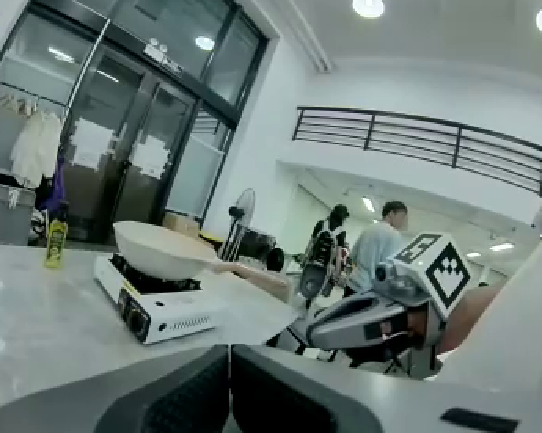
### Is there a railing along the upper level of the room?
Yes, a dark railing runs along the upper level.

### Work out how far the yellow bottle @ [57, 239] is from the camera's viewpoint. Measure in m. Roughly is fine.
0.5 metres.

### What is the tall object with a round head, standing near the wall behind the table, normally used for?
Blowing air to cool people

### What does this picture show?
A wide-angle view of a bright indoor room with a wok on a portable stove on a table, a gripper in the foreground, and people standing in the background.

